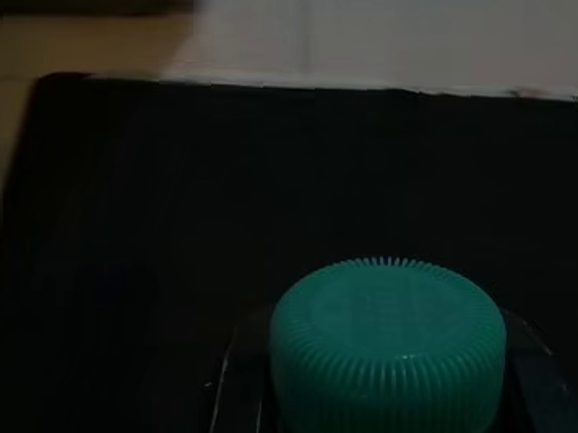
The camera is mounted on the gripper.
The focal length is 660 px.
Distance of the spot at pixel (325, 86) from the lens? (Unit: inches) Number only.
33.6

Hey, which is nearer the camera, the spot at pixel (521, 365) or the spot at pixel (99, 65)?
spot at pixel (521, 365)

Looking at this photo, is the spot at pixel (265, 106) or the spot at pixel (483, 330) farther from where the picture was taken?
spot at pixel (265, 106)

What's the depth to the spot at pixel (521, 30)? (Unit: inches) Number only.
35.6

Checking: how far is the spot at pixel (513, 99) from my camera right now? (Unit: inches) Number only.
32.8

